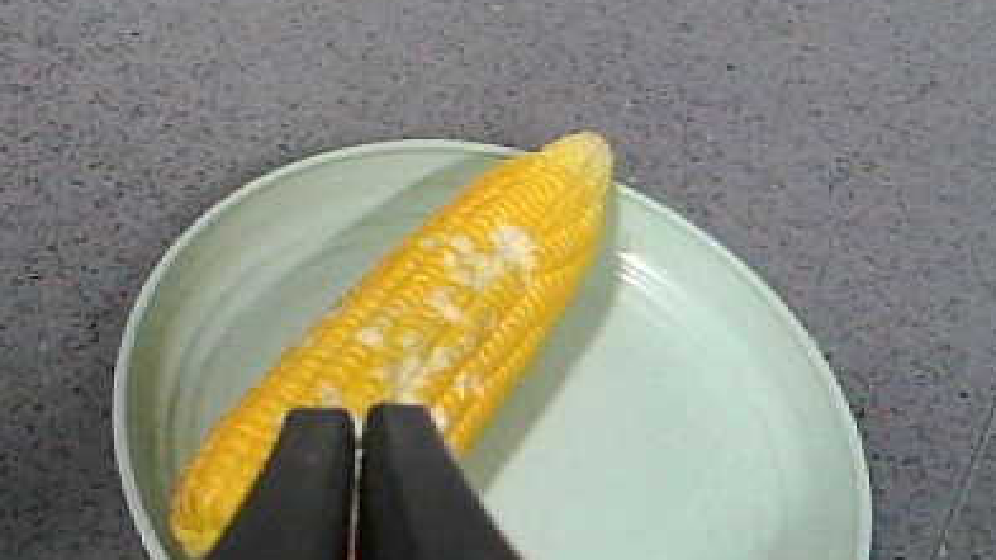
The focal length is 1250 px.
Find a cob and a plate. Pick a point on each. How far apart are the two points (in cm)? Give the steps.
Cob: at (454, 312), depth ~ 31.8 cm
Plate: at (670, 467), depth ~ 34.9 cm
Difference in the image plane ~ 7.7 cm
Depth difference = 34.9 - 31.8 = 3.1 cm
Total distance = sqrt(difference in the image plane**2 + depth difference**2) = sqrt(7.7**2 + 3.1**2) = 8.3 cm
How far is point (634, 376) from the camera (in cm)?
36.9
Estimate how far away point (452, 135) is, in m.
0.447
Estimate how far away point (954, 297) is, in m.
0.424
